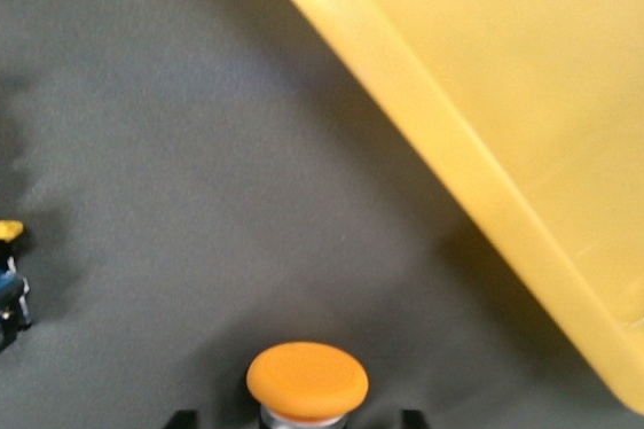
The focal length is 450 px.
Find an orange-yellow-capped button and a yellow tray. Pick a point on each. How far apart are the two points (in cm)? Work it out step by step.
Orange-yellow-capped button: pixel (305, 381), depth ≈ 13.4 cm
Yellow tray: pixel (541, 108), depth ≈ 14.6 cm
Offset in the image plane ≈ 11.7 cm
Depth offset = 14.6 - 13.4 = 1.2 cm
Total distance = √(offset in the image plane² + depth offset²) = √(11.7² + 1.2²) = 11.8 cm
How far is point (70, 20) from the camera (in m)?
0.126
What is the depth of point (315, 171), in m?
0.145
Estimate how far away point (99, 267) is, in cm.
14.5
